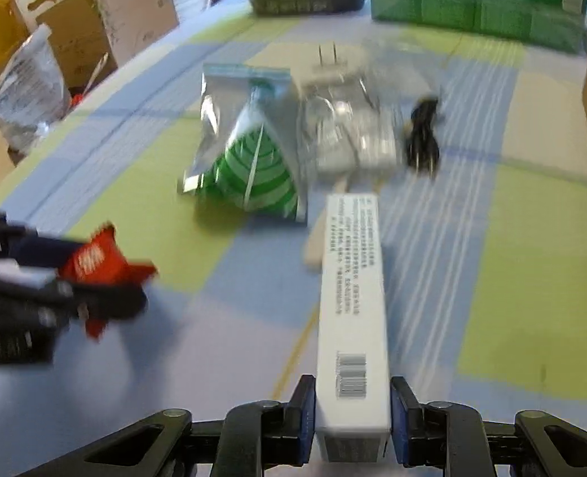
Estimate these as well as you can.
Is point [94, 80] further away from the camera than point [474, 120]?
yes
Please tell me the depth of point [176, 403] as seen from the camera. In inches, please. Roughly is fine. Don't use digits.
seven inches
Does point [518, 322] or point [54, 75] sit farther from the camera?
point [54, 75]
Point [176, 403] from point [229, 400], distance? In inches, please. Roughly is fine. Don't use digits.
one inch
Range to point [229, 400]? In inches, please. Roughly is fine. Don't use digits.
seven inches
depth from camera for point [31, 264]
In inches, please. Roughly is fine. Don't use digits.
eight inches
